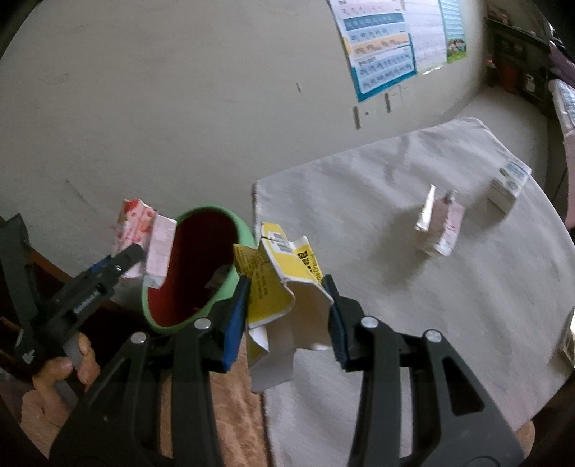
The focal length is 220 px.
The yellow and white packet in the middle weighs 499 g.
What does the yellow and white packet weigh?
The yellow and white packet weighs 499 g.
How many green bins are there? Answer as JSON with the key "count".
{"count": 1}
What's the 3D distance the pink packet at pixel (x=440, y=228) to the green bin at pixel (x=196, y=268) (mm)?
About 473 mm.
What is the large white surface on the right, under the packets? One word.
Table
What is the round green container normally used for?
It is normally used for holding things, such as rubbish or items being sorted.
